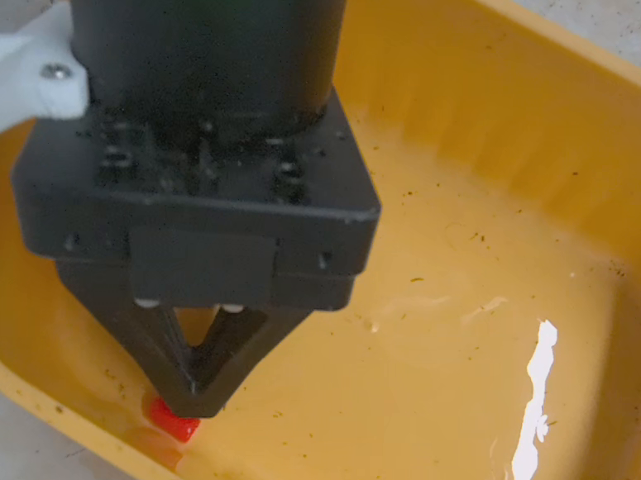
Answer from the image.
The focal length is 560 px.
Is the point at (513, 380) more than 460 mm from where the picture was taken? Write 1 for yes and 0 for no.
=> 0
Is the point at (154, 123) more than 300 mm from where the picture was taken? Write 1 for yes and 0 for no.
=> 0
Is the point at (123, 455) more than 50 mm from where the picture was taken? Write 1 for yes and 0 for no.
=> 1
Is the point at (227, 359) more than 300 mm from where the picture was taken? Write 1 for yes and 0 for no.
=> 0
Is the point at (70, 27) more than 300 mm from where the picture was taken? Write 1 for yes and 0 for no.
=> 0
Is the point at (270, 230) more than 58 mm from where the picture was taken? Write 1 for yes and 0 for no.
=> 1
